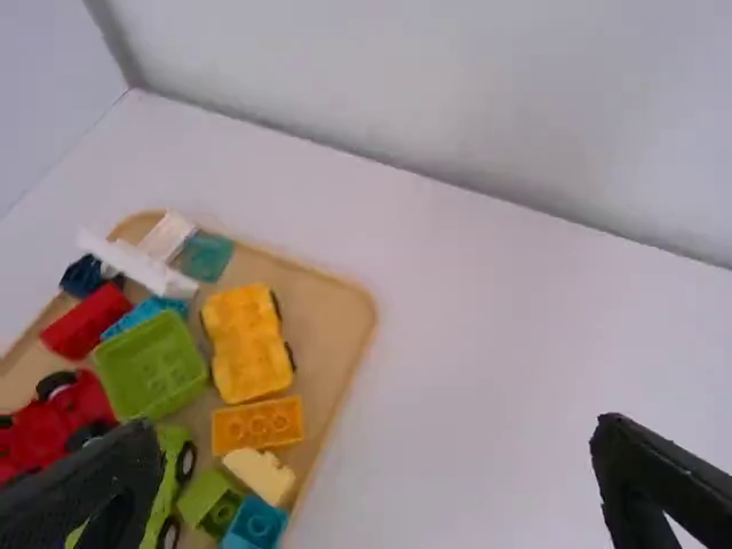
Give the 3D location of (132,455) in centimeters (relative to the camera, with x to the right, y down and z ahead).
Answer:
(-4.6, 3.3, 8.4)

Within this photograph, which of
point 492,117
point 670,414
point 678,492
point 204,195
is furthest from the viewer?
point 204,195

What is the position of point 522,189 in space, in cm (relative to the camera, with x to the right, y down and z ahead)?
(15.6, -9.6, 47.7)

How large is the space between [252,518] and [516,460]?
196 mm

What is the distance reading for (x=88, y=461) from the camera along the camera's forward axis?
7.2cm

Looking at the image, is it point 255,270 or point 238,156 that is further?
point 238,156

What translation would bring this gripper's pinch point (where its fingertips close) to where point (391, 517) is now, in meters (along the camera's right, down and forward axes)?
(0.011, 0.137, 0.224)

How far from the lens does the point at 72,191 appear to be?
0.460m

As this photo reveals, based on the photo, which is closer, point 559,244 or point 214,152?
point 559,244

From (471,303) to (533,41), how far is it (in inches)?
8.72

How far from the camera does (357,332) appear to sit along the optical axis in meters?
0.385

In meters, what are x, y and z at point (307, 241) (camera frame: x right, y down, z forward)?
(-0.067, -0.036, 0.436)

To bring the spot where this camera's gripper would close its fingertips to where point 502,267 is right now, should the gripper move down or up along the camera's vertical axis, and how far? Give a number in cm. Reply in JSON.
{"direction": "up", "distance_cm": 4.6}

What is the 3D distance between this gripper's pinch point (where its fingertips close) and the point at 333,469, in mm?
264

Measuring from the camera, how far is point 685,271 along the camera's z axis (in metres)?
0.432

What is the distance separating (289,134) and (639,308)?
42.6 cm

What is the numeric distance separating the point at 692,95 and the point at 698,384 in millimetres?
235

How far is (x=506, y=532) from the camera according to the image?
0.316 meters

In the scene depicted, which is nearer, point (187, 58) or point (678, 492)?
point (678, 492)

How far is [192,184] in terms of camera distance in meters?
0.468

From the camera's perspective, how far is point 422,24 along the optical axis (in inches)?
14.73

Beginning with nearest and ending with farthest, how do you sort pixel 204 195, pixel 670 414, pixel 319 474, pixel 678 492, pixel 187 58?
pixel 678 492
pixel 319 474
pixel 670 414
pixel 204 195
pixel 187 58

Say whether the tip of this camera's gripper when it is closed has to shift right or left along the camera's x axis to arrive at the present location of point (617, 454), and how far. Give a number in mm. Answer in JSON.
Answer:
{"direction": "right", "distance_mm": 46}

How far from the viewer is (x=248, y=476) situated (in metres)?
0.297

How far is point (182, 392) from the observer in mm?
317

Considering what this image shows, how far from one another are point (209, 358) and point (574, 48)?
383 millimetres

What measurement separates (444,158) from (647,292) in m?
0.242
